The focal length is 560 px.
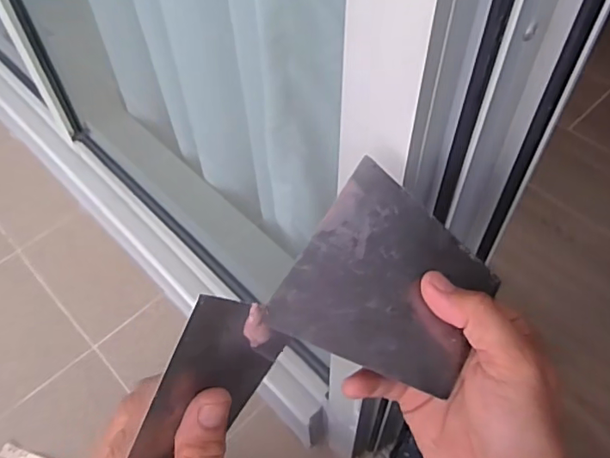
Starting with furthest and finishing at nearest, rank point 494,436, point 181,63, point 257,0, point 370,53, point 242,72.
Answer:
point 181,63
point 242,72
point 257,0
point 370,53
point 494,436

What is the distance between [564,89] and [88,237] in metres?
1.053

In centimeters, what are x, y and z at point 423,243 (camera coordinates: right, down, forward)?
(6.3, 0.8, 29.5)

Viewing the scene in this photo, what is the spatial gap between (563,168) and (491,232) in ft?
3.157

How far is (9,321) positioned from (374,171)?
986 millimetres

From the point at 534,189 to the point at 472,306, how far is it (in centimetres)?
105.0

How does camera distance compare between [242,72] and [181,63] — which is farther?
[181,63]

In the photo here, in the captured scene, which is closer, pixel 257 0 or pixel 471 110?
pixel 471 110

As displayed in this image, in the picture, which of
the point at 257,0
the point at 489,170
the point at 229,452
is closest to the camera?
the point at 489,170

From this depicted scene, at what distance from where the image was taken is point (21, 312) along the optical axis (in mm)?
1065

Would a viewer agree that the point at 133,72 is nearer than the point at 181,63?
No

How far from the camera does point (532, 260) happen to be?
109.5 centimetres

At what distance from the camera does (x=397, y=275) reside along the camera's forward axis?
0.930 feet

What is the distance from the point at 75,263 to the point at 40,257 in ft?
0.242

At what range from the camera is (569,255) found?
107.4cm

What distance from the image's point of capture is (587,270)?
1050mm

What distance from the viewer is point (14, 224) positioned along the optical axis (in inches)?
45.92

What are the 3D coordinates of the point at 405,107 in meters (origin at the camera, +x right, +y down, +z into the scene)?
(0.052, -0.063, 0.287)

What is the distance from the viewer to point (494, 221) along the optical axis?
403 mm

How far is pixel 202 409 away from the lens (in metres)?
0.242

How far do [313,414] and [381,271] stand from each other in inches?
22.48

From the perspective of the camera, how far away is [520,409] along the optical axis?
9.82 inches

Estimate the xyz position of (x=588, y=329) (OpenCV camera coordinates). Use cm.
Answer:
(50.8, 17.9, 99.9)
